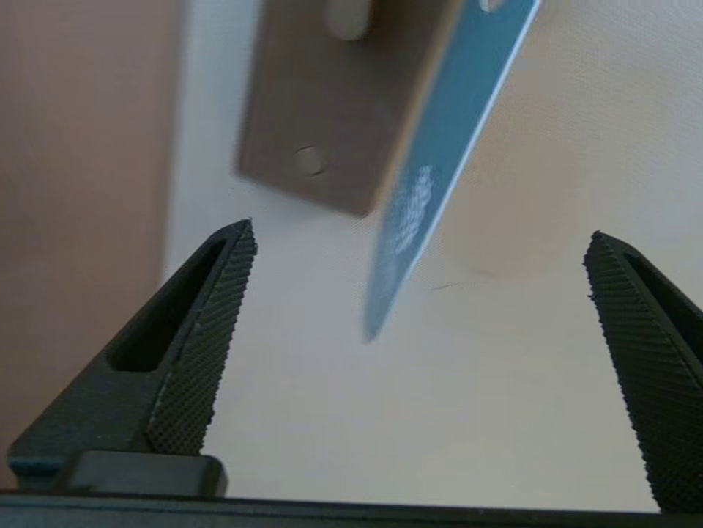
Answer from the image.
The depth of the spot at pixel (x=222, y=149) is 246 millimetres.
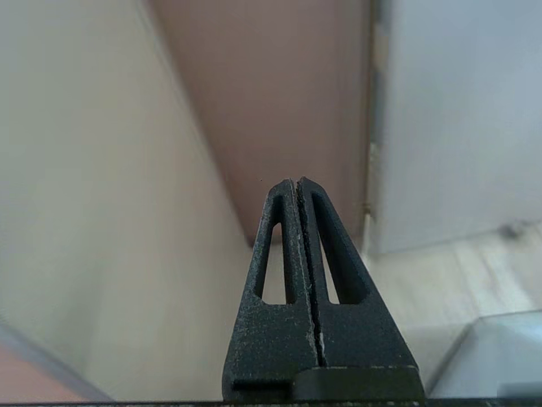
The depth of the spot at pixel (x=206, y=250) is 525 millimetres.
